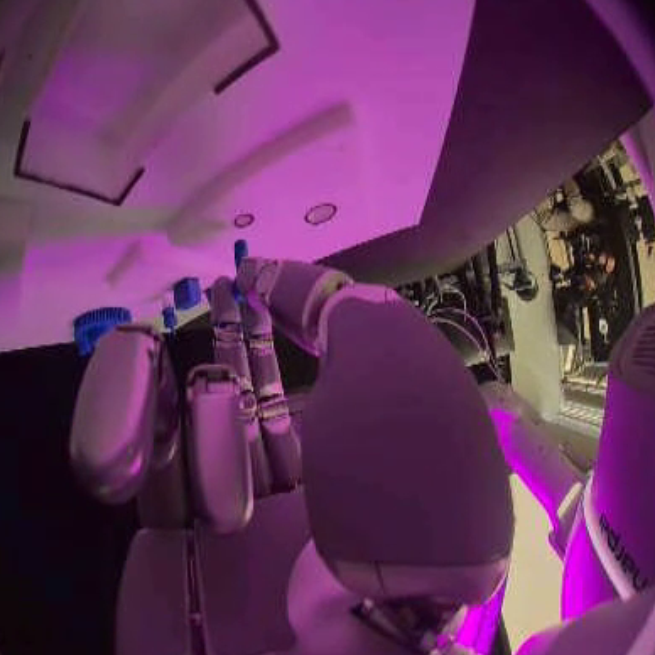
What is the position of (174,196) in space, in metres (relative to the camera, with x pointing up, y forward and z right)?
(0.053, 0.089, -0.072)

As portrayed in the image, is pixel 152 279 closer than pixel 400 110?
No

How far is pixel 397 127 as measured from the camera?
0.317 feet

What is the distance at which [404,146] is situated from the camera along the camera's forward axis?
111 mm

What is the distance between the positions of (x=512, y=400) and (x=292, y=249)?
1.673 ft

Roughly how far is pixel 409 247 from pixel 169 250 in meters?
0.291

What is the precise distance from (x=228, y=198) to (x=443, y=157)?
134 millimetres

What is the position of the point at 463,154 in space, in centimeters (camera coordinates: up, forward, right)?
(9.7, 12.7, 9.4)

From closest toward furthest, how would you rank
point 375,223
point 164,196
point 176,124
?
point 176,124 → point 164,196 → point 375,223

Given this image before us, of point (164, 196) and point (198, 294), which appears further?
point (198, 294)

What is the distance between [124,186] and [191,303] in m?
0.121

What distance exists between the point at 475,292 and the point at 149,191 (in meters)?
0.694

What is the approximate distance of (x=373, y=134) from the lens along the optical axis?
98 mm

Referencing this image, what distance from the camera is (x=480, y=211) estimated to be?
22.8 cm

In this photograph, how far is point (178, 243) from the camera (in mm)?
119

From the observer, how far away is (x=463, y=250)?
0.399m

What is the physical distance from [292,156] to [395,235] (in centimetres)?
18.5

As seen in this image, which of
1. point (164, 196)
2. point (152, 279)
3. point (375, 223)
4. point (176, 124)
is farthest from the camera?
point (375, 223)

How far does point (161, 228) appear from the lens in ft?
0.336

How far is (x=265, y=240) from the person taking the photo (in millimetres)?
160

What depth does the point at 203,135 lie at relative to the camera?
6.9 centimetres

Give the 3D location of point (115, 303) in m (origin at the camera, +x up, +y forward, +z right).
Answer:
(0.023, 0.149, -0.188)

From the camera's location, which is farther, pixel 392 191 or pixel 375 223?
pixel 375 223
